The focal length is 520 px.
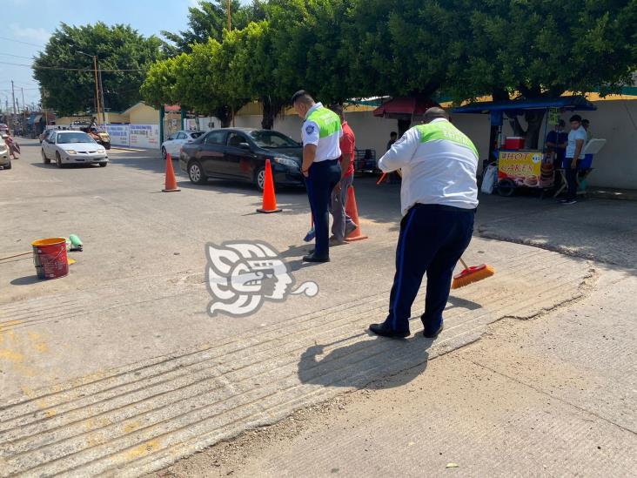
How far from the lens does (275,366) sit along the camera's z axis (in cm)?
361

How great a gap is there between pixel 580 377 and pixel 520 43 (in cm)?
913

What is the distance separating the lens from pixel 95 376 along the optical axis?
11.4ft

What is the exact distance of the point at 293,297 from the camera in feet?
16.5

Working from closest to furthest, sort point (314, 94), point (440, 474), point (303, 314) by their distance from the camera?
1. point (440, 474)
2. point (303, 314)
3. point (314, 94)

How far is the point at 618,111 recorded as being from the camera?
13266mm

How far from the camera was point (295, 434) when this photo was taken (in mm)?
2906

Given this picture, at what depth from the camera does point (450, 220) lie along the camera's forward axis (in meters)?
3.58

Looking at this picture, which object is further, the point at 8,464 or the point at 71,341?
the point at 71,341

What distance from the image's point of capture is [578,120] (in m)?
10.1

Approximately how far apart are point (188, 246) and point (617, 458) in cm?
567

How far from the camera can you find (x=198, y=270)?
6004mm

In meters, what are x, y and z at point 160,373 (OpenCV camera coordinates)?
(-1.08, 0.91, 3.53)

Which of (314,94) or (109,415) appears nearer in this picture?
(109,415)

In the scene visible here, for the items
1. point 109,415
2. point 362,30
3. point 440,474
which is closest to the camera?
point 440,474

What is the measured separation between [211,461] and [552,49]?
34.2ft

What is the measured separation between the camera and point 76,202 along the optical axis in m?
11.4

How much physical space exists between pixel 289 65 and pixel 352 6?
2705 mm

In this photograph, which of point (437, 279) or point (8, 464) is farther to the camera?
point (437, 279)

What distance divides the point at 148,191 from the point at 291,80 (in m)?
6.34

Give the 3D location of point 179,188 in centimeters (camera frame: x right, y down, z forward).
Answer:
(-366, -133, 1362)

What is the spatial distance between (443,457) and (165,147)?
24634mm

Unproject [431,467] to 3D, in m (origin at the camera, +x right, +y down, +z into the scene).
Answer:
(0.56, 1.15, 2.59)
